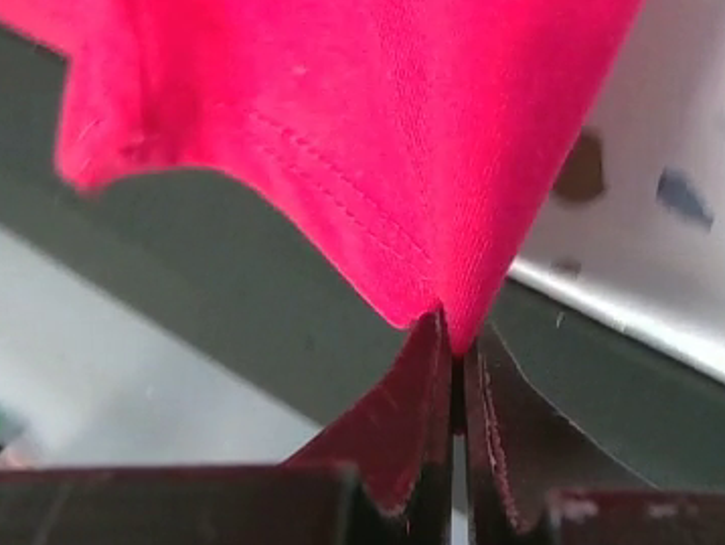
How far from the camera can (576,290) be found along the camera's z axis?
156 millimetres

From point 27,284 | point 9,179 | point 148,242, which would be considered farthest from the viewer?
point 27,284

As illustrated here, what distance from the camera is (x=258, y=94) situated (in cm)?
16.2

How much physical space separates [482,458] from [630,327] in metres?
0.084

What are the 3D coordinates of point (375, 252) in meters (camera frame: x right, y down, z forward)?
(0.003, -0.004, 0.163)

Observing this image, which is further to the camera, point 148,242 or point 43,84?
point 148,242

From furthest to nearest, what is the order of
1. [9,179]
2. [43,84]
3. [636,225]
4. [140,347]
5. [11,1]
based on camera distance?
[140,347] → [9,179] → [43,84] → [11,1] → [636,225]

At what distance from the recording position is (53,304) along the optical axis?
357 millimetres

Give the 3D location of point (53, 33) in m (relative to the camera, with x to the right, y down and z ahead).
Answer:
(-0.072, -0.057, 0.196)

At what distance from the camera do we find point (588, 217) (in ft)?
0.462

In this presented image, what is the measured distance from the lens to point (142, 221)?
0.247 metres

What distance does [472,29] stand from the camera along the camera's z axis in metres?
0.110

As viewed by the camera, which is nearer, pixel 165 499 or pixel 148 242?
pixel 165 499

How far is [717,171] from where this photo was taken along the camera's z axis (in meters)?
0.117

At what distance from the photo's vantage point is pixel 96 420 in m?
0.450

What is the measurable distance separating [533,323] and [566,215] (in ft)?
0.105

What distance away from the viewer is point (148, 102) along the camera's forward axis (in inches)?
6.67

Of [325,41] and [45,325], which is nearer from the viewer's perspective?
[325,41]

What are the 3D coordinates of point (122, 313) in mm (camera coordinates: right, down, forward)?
(-88, 15, 311)

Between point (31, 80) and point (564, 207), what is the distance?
0.529ft

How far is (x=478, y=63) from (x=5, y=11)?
0.141 metres

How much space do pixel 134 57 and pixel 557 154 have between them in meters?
0.090
